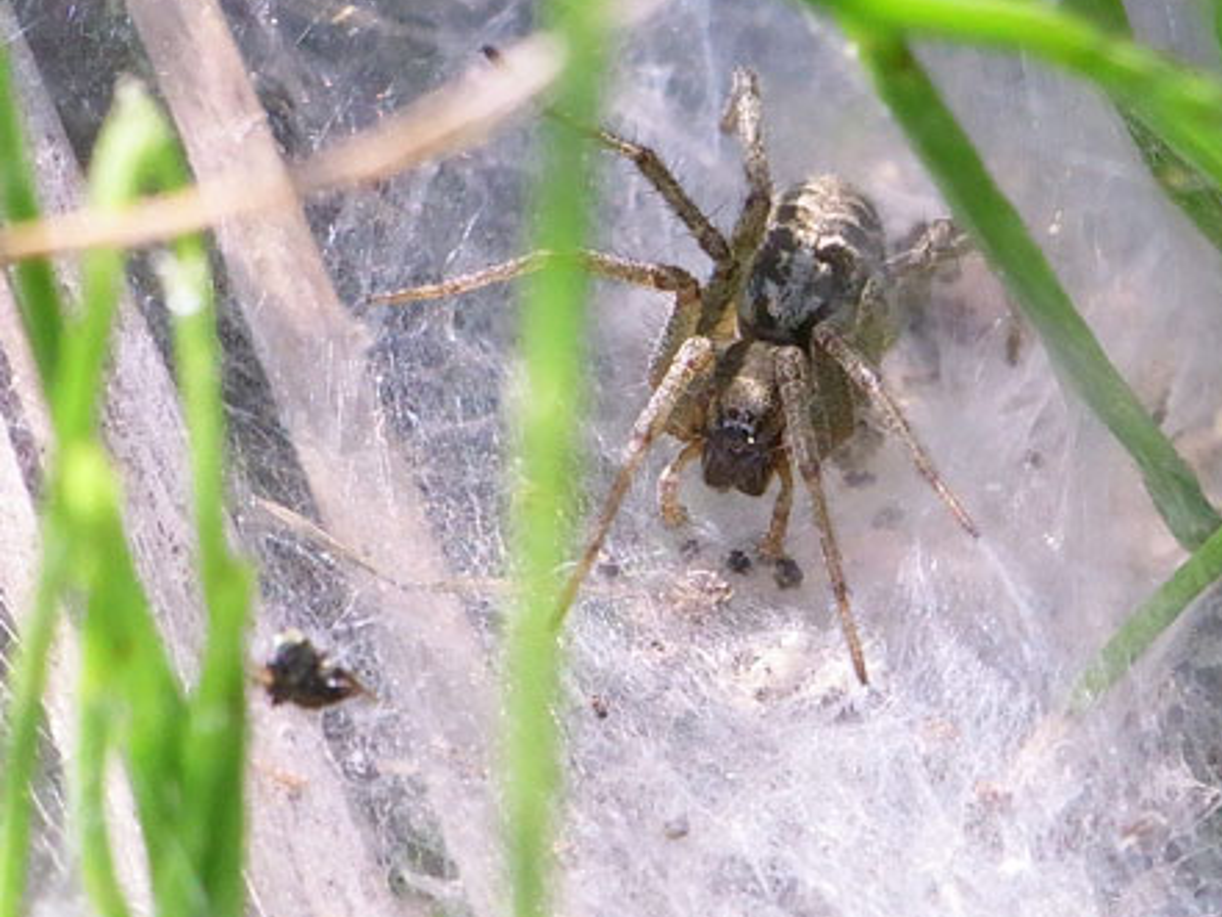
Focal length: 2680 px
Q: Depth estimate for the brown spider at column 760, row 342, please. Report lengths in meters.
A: About 0.098 m
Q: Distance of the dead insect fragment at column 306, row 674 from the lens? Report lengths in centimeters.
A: About 8.0 cm
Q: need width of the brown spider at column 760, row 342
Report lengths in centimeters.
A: About 1.9 cm
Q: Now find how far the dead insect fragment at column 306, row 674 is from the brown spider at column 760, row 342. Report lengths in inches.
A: About 1.0 in
